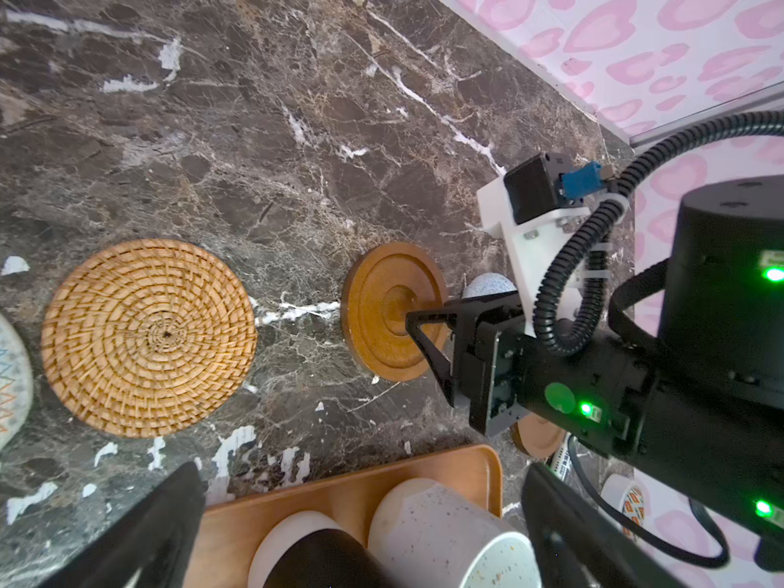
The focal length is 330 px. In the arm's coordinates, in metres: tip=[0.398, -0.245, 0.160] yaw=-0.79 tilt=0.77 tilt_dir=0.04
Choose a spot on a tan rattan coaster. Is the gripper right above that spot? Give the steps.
Tan rattan coaster: at (147, 329)
Going straight down, the gripper lands at: (239, 389)
Error right in the image ≈ -0.053 m
Error up in the image ≈ 0.038 m
Image right, in the arm's axes = (cos(yaw), sin(yaw)) = (cos(-0.79), sin(-0.79)) = (0.704, -0.710)
Image up, in the arm's axes = (-sin(yaw), cos(yaw)) = (0.710, 0.704)
Move = error right · image right + error up · image up = -0.053 · (0.704, -0.710) + 0.038 · (0.710, 0.704) = (-0.010, 0.064) m
New position = tip + move = (0.398, -0.245) + (-0.010, 0.064) = (0.388, -0.181) m
Distance to move = √((-0.010)² + 0.064²) = 0.065 m
Lined up (within 0.02 m)? 0.065 ≥ 0.02, so no
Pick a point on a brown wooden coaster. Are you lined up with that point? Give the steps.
Brown wooden coaster: at (395, 282)
Going straight down, the gripper lands at: (239, 389)
Error right in the image ≈ 0.121 m
Error up in the image ≈ 0.071 m
Image right, in the arm's axes = (cos(yaw), sin(yaw)) = (cos(-0.79), sin(-0.79)) = (0.704, -0.710)
Image up, in the arm's axes = (-sin(yaw), cos(yaw)) = (0.710, 0.704)
Move = error right · image right + error up · image up = 0.121 · (0.704, -0.710) + 0.071 · (0.710, 0.704) = (0.136, -0.036) m
New position = tip + move = (0.398, -0.245) + (0.136, -0.036) = (0.534, -0.281) m
Distance to move = √(0.136² + (-0.036)²) = 0.141 m
Lined up (within 0.02 m)? 0.141 ≥ 0.02, so no
